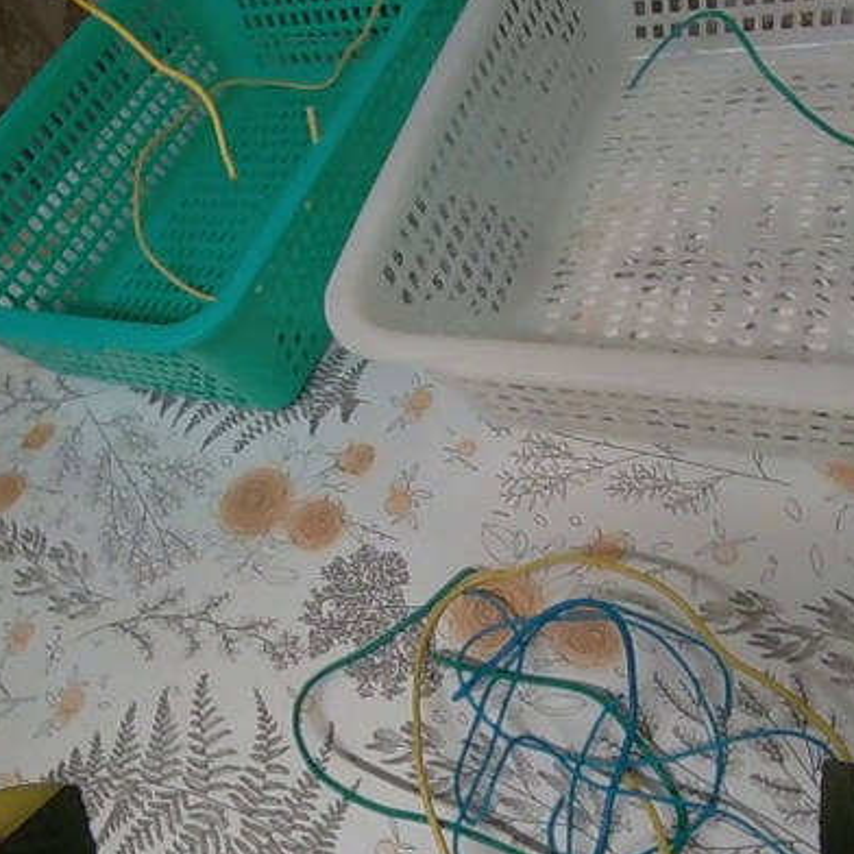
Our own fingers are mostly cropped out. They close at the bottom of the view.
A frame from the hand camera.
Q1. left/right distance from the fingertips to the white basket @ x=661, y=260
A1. 10.8 centimeters to the right

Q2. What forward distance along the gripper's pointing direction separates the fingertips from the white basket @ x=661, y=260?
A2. 37.2 centimeters

